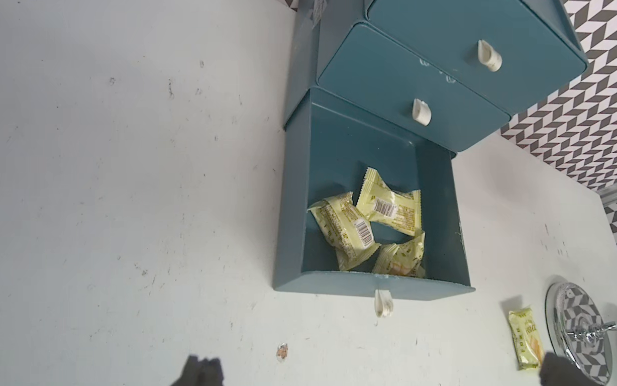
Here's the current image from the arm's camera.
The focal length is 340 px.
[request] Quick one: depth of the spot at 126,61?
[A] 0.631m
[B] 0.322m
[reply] B
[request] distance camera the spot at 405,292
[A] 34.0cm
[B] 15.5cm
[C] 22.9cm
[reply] A
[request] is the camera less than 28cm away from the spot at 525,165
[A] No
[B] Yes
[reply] A
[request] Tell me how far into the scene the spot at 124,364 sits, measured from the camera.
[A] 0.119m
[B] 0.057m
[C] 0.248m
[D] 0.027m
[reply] C
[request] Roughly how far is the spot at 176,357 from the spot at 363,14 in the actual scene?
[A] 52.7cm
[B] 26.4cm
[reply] B
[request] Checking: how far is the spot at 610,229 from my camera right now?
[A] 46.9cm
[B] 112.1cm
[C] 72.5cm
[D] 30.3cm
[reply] C
